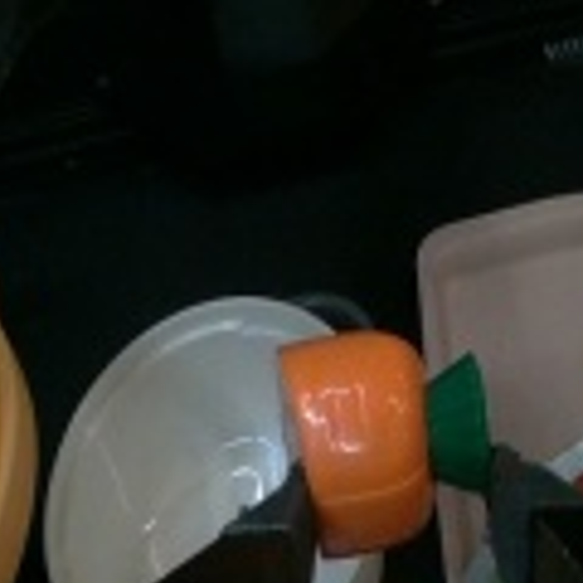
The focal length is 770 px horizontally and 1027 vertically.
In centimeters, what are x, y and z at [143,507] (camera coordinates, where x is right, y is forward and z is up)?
(-6.1, 31.6, -6.7)

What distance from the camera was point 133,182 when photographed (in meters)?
0.47

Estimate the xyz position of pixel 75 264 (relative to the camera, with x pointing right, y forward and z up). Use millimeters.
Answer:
(-120, 441, 10)

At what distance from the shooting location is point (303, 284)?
1.320ft

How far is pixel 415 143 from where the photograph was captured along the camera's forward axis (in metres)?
0.44

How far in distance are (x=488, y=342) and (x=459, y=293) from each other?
0.094 ft

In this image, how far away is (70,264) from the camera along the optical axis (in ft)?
1.45

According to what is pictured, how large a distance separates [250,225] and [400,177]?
87 millimetres

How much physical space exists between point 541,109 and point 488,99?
0.03 metres

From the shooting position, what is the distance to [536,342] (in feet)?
1.15

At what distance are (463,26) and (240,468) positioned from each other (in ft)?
0.86

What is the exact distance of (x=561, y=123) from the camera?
43.1 cm

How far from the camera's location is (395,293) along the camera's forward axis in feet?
1.27

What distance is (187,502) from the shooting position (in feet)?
1.07

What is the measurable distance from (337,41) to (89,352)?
19.6 cm

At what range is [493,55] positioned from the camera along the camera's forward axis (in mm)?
469

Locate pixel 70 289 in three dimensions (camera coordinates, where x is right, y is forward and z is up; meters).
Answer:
(-0.120, 0.432, 0.000)

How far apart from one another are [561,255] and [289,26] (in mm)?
187
